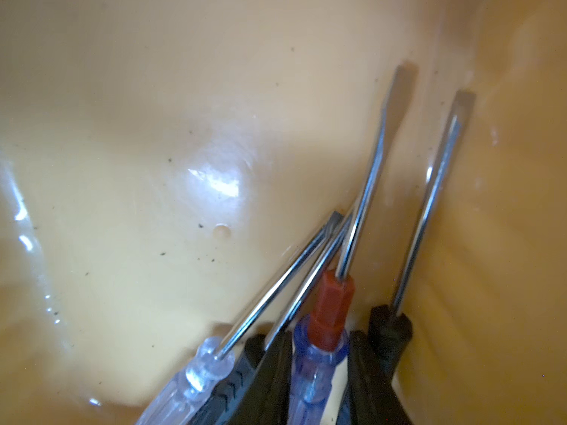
Q1. Given the gripper's current pointing direction, how far ahead of the fingertips is the box at pixel column 122, row 149?
A1. 1.9 centimetres

Q2. Please say if the box at pixel column 122, row 149 is on the left or right of the tool.
A) left B) right
A2. A

Q3. Shift needed to aim at the screwdriver at pixel column 330, row 305, excluding any forward motion?
A3. right 0.7 centimetres, up 1.5 centimetres

Q4. In the wrist cam, what up/down offset separates the end effector's pointing axis from the box at pixel column 122, row 149?
A) up 6.4 centimetres B) down 6.4 centimetres
A4. A

